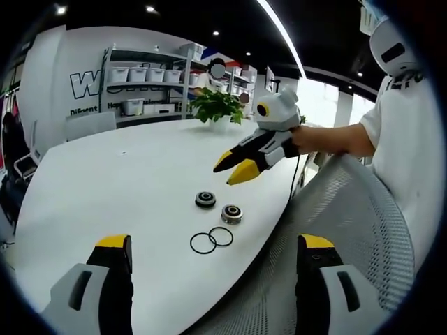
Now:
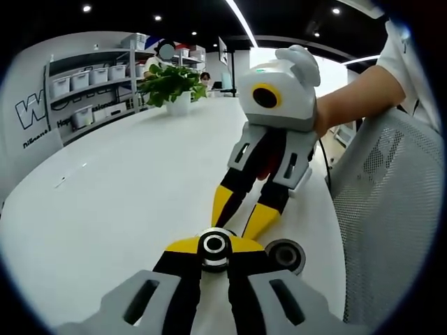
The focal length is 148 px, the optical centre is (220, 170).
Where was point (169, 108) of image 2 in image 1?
[211, 125]
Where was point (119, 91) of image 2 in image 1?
[170, 93]
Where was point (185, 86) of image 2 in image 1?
[226, 111]
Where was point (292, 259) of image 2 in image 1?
[236, 211]
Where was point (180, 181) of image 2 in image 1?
[203, 174]
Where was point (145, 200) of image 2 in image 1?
[182, 177]
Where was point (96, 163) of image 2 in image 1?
[151, 150]
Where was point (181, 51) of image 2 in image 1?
[234, 69]
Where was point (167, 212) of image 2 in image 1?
[192, 184]
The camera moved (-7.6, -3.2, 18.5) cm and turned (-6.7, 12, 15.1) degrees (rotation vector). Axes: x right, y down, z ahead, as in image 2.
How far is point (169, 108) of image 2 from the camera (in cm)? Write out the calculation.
Same point in image 1: (211, 125)
Lens distortion: too large to triangulate
Estimated depth ≈ 70.8 cm
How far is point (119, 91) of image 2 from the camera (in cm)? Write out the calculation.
Same point in image 1: (170, 93)
Lens distortion: too large to triangulate
Estimated depth ≈ 193.7 cm
